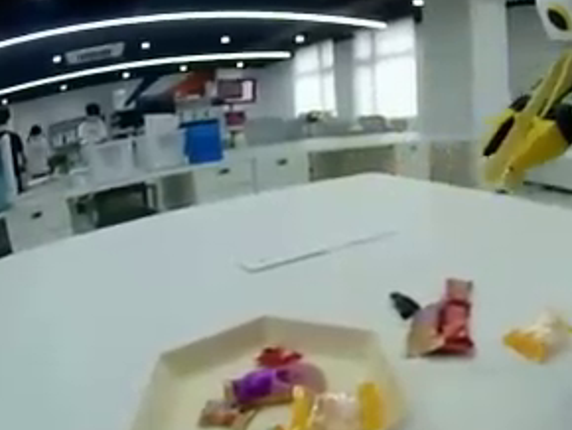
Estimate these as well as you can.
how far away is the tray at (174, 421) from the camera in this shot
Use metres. 0.29 m.
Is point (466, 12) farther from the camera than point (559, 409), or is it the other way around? Point (466, 12).
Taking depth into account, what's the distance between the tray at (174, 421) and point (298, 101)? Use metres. 6.77 m.
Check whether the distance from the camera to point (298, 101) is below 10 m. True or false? True.
